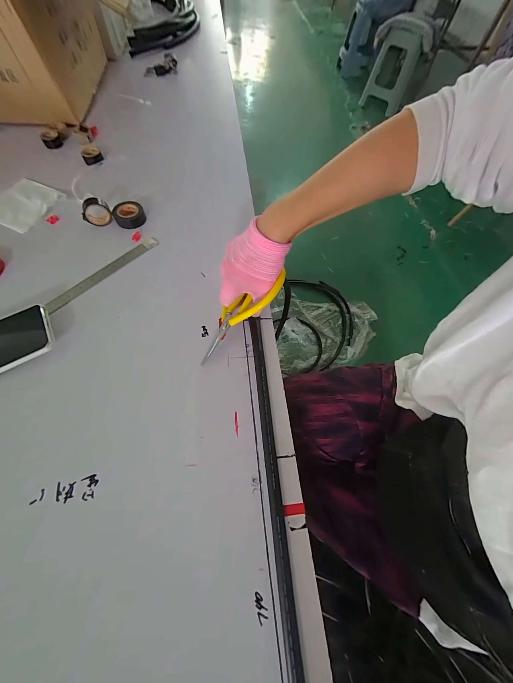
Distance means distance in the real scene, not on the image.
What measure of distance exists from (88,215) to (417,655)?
3.966 feet

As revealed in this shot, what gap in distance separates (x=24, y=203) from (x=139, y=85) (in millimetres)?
609

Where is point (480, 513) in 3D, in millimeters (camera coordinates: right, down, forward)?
(204, 157, 221)

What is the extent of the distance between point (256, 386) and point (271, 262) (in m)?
0.157

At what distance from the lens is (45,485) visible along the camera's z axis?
26.2 centimetres

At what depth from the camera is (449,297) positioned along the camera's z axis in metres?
1.414

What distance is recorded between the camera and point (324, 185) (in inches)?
9.98

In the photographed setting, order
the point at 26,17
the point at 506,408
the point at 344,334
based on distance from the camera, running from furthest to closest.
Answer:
the point at 344,334 > the point at 26,17 > the point at 506,408

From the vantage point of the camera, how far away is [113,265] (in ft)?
1.297

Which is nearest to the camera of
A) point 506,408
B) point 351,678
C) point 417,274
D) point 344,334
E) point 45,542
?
point 506,408

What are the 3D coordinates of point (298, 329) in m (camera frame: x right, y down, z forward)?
(0.190, -0.055, 1.088)

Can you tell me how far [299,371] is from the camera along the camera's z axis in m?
1.046

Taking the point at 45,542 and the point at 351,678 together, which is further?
the point at 351,678

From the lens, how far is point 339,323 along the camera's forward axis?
3.896 ft

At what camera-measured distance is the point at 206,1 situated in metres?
1.028

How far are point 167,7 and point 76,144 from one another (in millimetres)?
1140

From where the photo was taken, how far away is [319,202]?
0.261 m

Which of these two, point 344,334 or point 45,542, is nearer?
point 45,542

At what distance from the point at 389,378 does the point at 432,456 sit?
16.7 cm

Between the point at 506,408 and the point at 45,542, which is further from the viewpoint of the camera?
the point at 45,542

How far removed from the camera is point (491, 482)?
0.212 meters

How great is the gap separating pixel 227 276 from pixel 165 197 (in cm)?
33.0

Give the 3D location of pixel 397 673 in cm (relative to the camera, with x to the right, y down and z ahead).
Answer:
(32.9, 77.5, 56.5)
